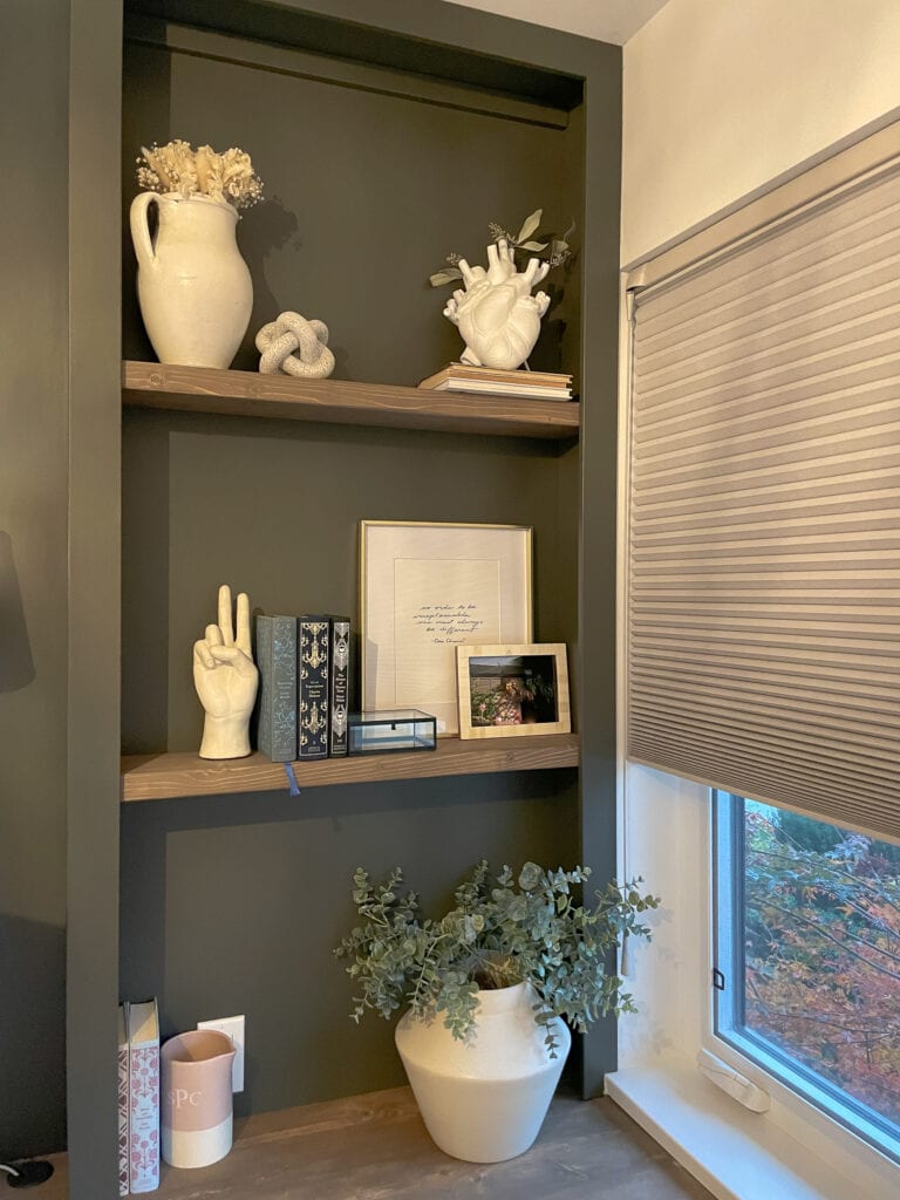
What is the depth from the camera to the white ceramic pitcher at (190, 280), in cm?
140.9
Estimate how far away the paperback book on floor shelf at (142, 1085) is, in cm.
140.2
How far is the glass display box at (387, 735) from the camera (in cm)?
154.4
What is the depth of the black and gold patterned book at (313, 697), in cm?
148.4
